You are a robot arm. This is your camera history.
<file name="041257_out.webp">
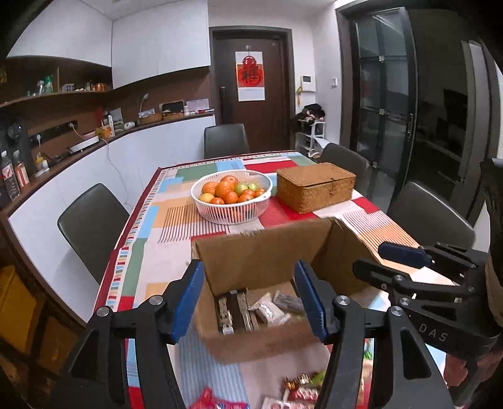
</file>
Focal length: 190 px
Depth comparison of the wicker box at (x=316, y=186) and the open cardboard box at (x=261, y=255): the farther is the wicker box.
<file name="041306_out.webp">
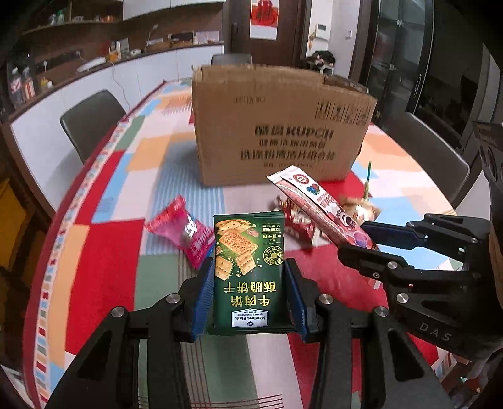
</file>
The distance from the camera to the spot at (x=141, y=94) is 1.486 m.
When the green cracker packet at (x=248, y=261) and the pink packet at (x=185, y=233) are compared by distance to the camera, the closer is the green cracker packet.
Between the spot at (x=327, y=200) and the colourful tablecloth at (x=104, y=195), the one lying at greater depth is the colourful tablecloth at (x=104, y=195).
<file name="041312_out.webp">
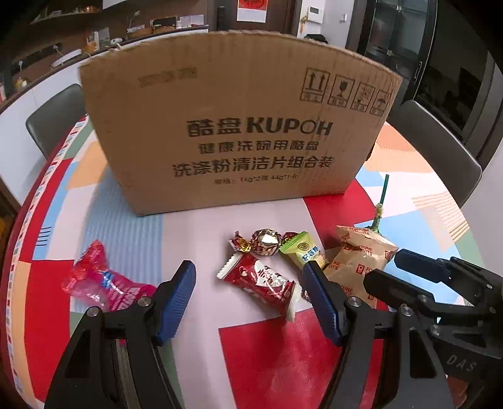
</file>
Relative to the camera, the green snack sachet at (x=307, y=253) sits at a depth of 0.144 m.
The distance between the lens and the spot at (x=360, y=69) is 0.085 m.
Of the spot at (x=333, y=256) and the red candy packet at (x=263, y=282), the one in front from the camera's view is the red candy packet at (x=263, y=282).
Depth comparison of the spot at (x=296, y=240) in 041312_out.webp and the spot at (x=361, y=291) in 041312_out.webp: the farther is the spot at (x=296, y=240) in 041312_out.webp.
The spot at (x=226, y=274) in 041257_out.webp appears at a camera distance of 0.314 m.
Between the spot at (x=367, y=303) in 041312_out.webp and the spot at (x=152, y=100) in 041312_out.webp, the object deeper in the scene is the spot at (x=367, y=303) in 041312_out.webp.
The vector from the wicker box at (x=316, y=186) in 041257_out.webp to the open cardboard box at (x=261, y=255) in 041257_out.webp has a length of 0.328 m.
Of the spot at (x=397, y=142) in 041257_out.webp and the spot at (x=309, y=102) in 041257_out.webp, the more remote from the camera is the spot at (x=309, y=102) in 041257_out.webp.
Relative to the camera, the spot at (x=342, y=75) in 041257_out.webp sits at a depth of 1.378 m.
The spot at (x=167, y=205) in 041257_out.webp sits 0.671 m from the camera.
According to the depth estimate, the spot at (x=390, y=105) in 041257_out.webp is 1.065 m from the camera.
